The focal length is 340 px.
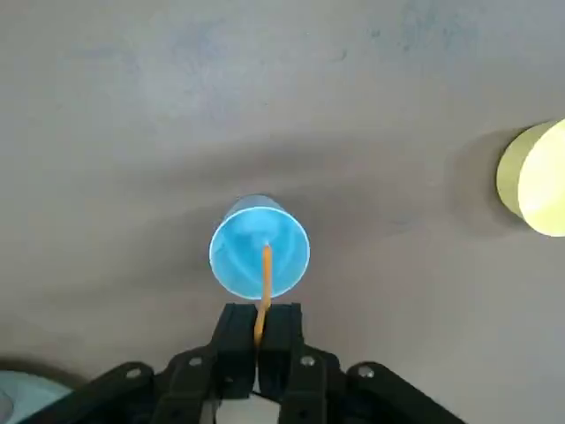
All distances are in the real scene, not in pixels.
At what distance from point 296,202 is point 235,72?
0.131 m

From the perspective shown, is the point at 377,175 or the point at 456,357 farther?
the point at 456,357

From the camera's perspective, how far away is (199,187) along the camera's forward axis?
1.052 ft

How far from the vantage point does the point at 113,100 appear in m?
0.290

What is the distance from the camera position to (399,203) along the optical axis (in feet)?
1.157

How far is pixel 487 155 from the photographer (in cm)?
35.0

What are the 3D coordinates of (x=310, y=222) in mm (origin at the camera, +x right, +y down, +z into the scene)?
(25, 7, 345)

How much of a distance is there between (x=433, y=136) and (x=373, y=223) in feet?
0.340

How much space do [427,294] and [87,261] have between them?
1.187 feet

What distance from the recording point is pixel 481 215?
370mm

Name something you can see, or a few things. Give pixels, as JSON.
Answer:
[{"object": "slender orange-handled cup brush", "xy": [264, 282]}, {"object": "small light-blue plastic cup", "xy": [258, 246]}]

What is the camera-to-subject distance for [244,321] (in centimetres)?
12.8

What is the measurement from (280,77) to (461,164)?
20.4 cm

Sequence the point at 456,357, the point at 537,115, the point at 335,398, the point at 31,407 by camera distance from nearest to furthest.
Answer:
the point at 335,398 < the point at 31,407 < the point at 537,115 < the point at 456,357

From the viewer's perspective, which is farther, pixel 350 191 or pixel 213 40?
pixel 350 191

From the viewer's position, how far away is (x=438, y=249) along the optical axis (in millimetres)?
374

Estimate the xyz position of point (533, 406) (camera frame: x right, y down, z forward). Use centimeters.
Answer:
(34.1, 26.2, 46.6)

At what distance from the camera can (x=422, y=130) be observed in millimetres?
334
